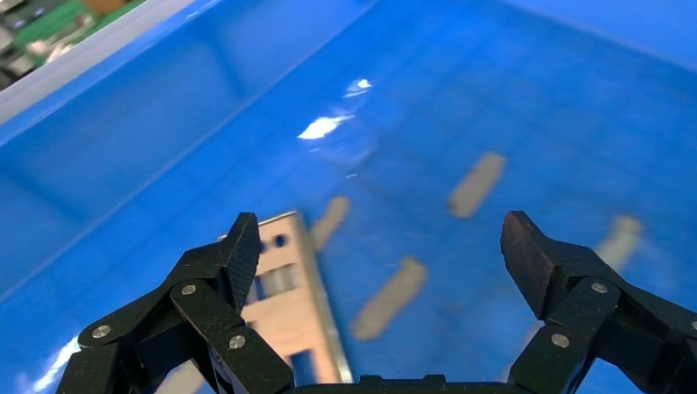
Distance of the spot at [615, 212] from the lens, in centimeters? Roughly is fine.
23

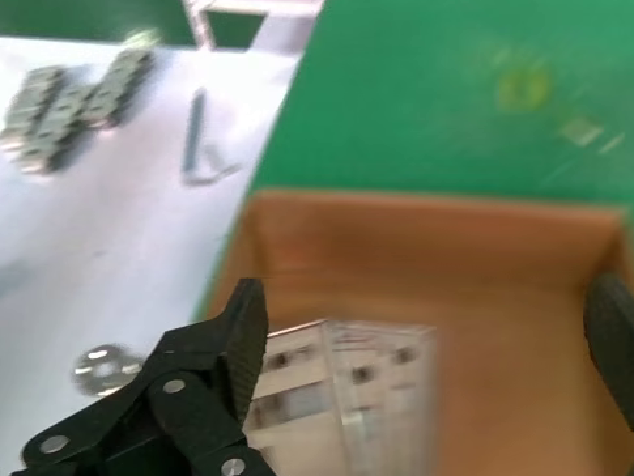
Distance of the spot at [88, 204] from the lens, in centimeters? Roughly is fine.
50

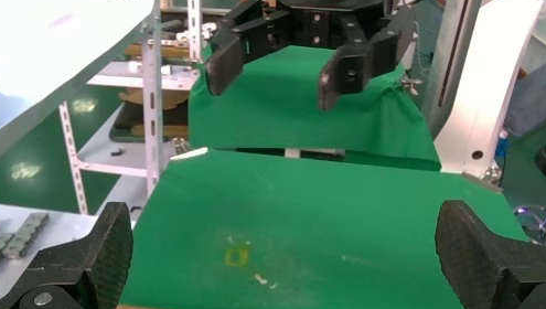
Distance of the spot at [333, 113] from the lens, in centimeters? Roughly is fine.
142

